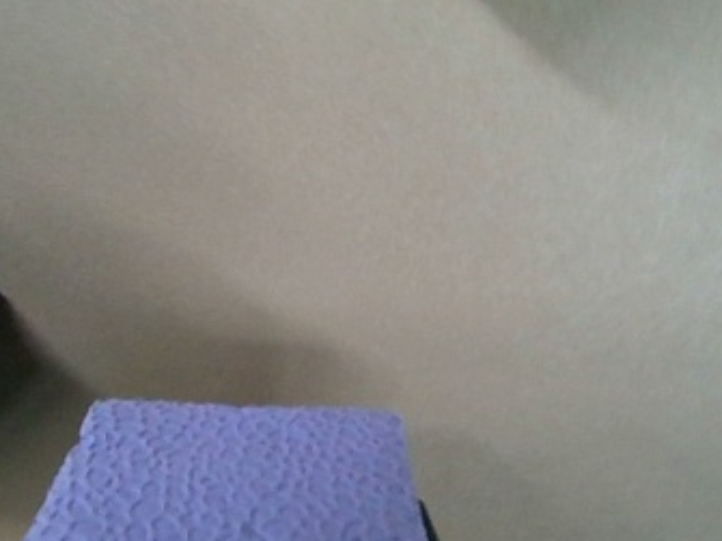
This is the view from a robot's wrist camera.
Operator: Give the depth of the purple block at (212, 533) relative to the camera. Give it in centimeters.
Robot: approx. 12.1 cm
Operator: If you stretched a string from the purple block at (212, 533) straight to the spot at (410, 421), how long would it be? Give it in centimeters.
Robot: approx. 8.9 cm
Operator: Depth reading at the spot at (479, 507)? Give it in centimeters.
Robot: approx. 20.8 cm
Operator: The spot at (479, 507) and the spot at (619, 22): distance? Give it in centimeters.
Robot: approx. 11.7 cm
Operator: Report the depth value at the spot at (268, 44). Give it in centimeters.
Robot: approx. 18.6 cm
